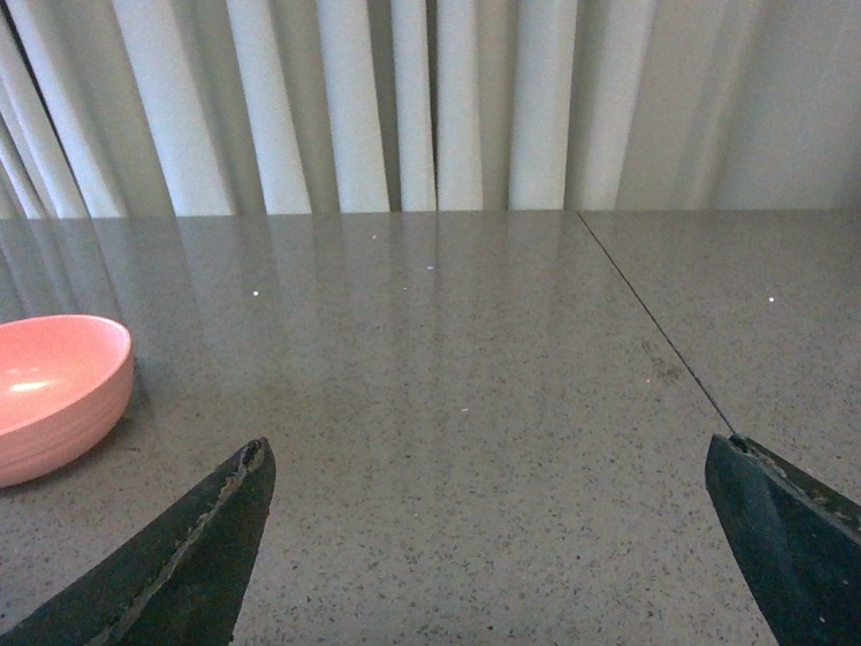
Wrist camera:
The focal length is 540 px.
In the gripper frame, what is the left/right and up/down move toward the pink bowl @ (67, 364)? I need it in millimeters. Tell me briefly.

The gripper should go 264 mm left and 138 mm down.

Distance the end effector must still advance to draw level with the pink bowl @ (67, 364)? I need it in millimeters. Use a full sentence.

Counting only the direction the gripper points, the pink bowl @ (67, 364) is ahead of the jaw tips by 233 mm.

